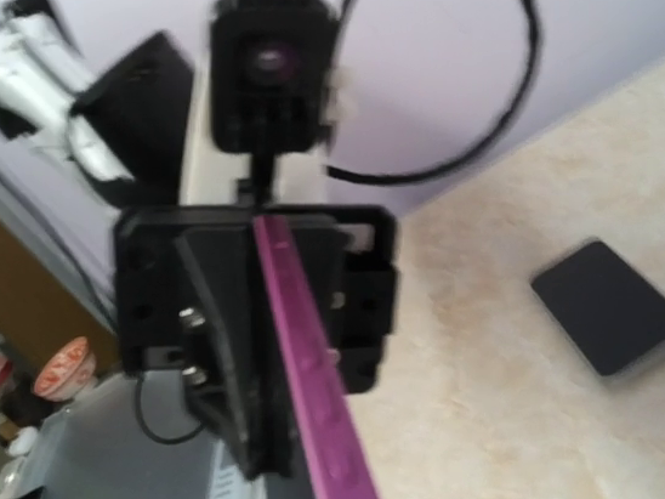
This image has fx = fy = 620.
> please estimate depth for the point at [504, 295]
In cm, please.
about 52.0 centimetres
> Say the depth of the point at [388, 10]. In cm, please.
about 65.4 centimetres
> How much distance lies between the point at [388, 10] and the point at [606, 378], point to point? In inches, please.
about 18.1 inches
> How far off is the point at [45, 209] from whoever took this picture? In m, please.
about 0.766 metres
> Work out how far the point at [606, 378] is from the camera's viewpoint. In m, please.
about 0.376 metres
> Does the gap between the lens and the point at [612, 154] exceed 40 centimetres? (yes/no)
yes
